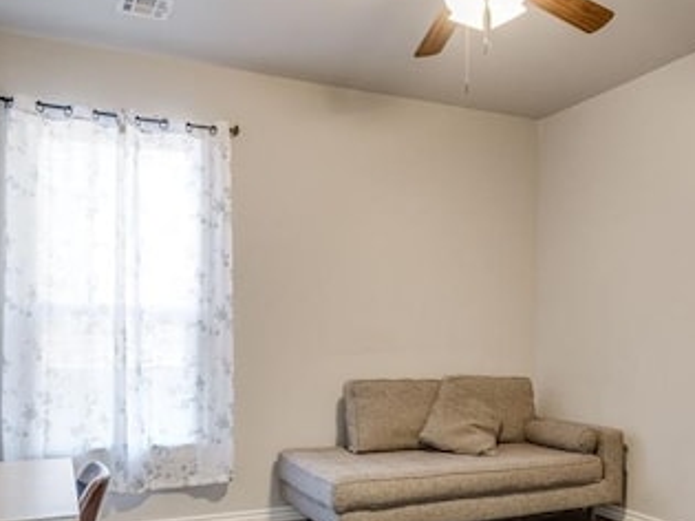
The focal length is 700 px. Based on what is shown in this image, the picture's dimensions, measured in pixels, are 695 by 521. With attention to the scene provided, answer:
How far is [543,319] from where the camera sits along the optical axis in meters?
5.14

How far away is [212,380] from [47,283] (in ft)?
3.44

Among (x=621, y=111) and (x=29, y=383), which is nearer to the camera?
(x=29, y=383)

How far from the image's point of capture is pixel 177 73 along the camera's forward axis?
171 inches

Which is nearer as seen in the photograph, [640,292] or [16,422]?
[16,422]

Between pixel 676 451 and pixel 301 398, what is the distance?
2308mm

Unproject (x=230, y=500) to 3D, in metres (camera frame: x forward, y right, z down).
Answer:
(4.21, -0.73, 1.49)

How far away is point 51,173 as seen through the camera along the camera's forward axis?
3.94m

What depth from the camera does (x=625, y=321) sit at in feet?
14.5

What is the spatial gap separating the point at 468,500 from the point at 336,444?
41.7 inches

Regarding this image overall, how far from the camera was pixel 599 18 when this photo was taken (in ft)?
9.51

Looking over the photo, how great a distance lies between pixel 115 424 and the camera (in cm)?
387

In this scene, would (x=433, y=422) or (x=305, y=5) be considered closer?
(x=305, y=5)

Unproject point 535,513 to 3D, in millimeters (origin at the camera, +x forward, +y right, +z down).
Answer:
(3913, 1099, 1484)

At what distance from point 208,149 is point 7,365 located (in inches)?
65.1

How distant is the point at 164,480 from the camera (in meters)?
3.95

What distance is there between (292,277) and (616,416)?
2299 millimetres

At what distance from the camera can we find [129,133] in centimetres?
410

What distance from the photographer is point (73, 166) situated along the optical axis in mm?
3982

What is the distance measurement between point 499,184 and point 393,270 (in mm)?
1109

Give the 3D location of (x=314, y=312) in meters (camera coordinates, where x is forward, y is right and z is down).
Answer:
(4.55, -0.21, 0.35)
